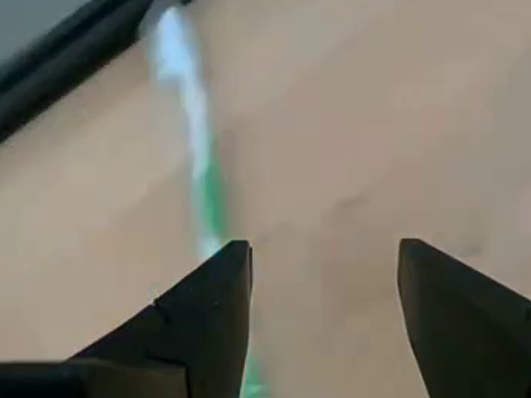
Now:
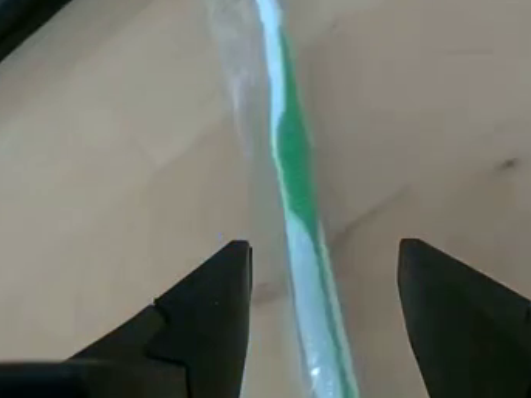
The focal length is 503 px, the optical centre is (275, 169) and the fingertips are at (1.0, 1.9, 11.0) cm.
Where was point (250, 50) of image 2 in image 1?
[183, 133]
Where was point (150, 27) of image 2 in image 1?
[116, 118]
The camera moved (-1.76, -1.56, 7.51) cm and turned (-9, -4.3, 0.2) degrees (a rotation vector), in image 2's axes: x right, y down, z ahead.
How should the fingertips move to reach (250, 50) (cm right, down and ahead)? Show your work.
In image 1: (183, 133)
Lens distortion: small
With the camera's turn undone = (183, 133) rotated by (9, 4.3, -0.2) degrees = (220, 53)
Disparity in x = 220 - 250 = -30 px
Pixels from centre = 220 - 275 = -55 px
Depth = (focal length * move right - pixels from centre * move ahead) / disparity = (503 * (-1.76) - (-55) * 7.51) / (-30) = (-885.28 - (-413.05)) / (-30) = -472.23 / (-30) = 15.7 cm
Right of the camera = (x - centre x) * depth / focal length = (250 - 275) * 15.7 / 503 = -0.8 cm
Down from the camera = (y - centre y) * depth / focal length = (50 - 169) * 15.7 / 503 = -3.7 cm
Offset = (right, down, depth) - fingertips = (-0.8, -3.7, 15.7) - (1.0, 1.9, 11.0) = (-1.8, -5.6, 4.7) cm
Between the fingers? no
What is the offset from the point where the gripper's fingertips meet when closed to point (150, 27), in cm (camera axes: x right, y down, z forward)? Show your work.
In image 1: (116, 118)
Lens distortion: small
With the camera's turn undone = (116, 118) rotated by (9, 4.3, -0.2) degrees = (153, 39)
Disparity in y = 39 - 27 = 12 px
Pixels from centre = 39 - 169 = -130 px
Depth = (focal length * move down - pixels from centre * move ahead) / disparity = (503 * (-1.56) - (-130) * 7.51) / 12 = (-784.68 - (-976.3)) / 12 = 191.62 / 12 = 16.0 cm
Right of the camera = (x - centre x) * depth / focal length = (150 - 275) * 16.0 / 503 = -4.0 cm
Down from the camera = (y - centre y) * depth / focal length = (27 - 169) * 16.0 / 503 = -4.5 cm
Offset = (right, down, depth) - fingertips = (-4.0, -4.5, 16.0) - (1.0, 1.9, 11.0) = (-5.0, -6.4, 5.0) cm
Between the fingers? no
